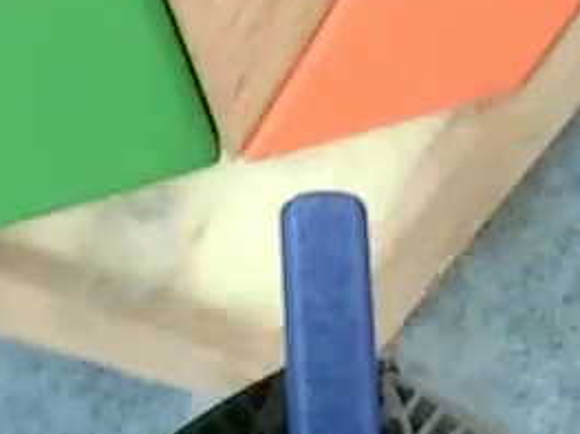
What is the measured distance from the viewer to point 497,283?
15.0 centimetres

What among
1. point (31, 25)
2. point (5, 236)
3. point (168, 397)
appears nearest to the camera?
point (31, 25)

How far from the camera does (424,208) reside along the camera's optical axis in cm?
13.1

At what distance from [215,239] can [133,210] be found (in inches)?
0.46

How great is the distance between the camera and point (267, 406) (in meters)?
0.119

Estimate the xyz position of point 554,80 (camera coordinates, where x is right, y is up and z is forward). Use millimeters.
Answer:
(32, 17, 120)

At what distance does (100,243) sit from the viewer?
0.133 m

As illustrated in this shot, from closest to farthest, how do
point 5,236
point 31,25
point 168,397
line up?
point 31,25 → point 5,236 → point 168,397

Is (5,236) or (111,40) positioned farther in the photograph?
(5,236)

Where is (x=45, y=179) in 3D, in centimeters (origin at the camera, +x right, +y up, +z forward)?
(-2.8, 0.4, 11.7)

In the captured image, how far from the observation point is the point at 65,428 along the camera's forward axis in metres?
0.156

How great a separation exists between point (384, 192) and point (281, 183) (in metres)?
0.014

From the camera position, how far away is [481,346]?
158mm

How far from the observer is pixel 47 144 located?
115 mm

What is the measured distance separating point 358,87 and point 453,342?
0.187 feet

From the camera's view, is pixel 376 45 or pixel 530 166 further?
pixel 530 166

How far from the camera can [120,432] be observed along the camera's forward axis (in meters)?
0.158

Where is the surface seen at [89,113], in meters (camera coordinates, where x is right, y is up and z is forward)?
(-0.022, 0.011, 0.113)

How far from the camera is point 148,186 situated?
120 millimetres

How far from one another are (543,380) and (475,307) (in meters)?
0.023

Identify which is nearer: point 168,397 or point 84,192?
point 84,192

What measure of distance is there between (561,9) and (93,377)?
0.085 m

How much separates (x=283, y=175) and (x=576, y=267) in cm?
5.1
